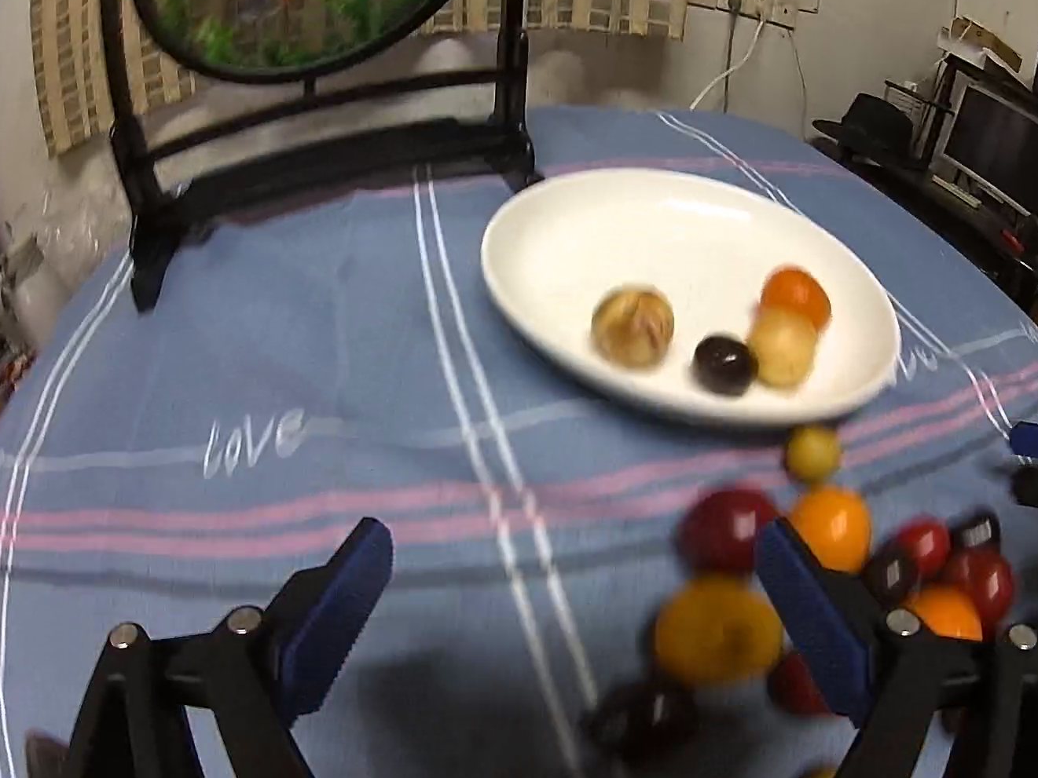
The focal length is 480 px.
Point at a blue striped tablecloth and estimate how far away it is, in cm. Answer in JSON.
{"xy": [298, 327], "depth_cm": 24.8}
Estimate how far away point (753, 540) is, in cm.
15.0
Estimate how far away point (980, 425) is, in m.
0.23
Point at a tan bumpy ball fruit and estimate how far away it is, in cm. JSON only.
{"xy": [633, 325], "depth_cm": 21.8}
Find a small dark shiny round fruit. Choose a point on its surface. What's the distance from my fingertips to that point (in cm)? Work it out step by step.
Where the fingertips would meet: pixel (571, 512), depth ≈ 13.1 cm
Small dark shiny round fruit: pixel (724, 363), depth ≈ 21.1 cm
Ahead = object depth - fingertip depth = 21.1 - 13.1 = 8.0 cm
Right of the fingertips ≈ 6.9 cm
Down from the fingertips ≈ -4.5 cm
Straight-line distance = √(ahead² + right² + down²) = √(8.0² + 6.9² + (-4.5)²) = 11.5 cm
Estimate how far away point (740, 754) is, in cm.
12.1
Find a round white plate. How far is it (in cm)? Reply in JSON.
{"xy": [573, 217], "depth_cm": 32.3}
